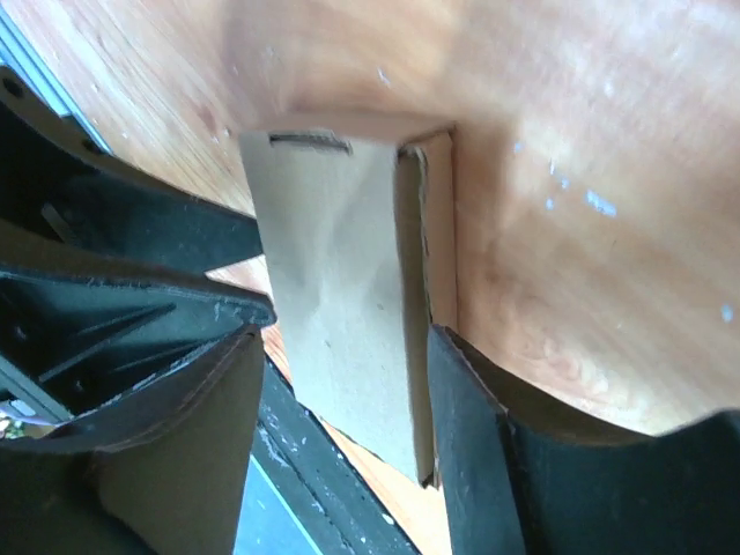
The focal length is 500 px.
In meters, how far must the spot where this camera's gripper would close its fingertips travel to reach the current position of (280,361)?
0.159

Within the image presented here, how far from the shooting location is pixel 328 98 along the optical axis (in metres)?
0.184

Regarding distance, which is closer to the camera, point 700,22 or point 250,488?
point 700,22

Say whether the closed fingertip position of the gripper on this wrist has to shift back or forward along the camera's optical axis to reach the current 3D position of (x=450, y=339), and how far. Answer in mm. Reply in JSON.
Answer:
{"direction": "back", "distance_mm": 21}

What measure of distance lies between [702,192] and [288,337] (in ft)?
0.520

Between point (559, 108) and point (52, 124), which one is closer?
point (559, 108)

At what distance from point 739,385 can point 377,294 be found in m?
0.097

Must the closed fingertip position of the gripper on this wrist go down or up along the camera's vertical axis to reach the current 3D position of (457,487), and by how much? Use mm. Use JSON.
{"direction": "down", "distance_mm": 32}

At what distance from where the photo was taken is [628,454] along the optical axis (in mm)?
46

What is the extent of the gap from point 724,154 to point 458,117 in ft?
0.220

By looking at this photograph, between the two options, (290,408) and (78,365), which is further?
(290,408)

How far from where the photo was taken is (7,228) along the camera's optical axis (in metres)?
0.140

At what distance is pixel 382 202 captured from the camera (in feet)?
0.472

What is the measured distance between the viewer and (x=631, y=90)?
0.377 ft

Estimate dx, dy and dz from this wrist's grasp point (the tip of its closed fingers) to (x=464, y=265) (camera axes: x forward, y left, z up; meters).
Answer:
(0.020, -0.045, 0.021)

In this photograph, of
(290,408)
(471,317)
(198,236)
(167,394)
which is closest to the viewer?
(167,394)

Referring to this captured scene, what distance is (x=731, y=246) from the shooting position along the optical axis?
11.3cm

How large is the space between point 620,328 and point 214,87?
0.667 ft

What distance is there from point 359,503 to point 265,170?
210mm

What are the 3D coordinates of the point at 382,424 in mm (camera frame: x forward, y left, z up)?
(190, -4, -56)

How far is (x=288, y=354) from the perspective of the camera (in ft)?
0.739

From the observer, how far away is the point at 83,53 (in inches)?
13.38

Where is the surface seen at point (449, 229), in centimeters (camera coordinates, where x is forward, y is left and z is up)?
(16.1, -2.5, 1.5)

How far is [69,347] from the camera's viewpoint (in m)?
0.165

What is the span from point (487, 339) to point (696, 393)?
0.204 feet

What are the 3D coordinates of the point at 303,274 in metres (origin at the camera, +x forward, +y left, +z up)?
(0.189, 0.026, 0.001)

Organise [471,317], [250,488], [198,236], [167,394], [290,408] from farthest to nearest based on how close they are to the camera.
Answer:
[250,488]
[290,408]
[198,236]
[471,317]
[167,394]
